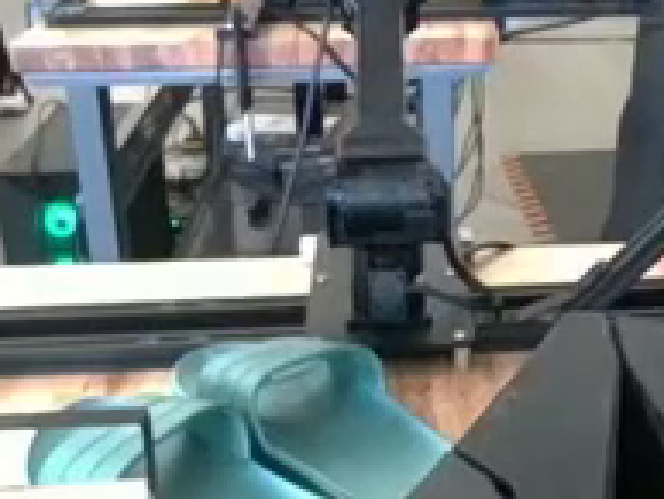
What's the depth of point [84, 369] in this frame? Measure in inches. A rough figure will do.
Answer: 35
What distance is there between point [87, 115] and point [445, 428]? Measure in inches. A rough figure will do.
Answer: 53
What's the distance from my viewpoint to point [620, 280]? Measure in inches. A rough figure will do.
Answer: 33
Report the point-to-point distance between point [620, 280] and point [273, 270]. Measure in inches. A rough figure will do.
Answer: 12
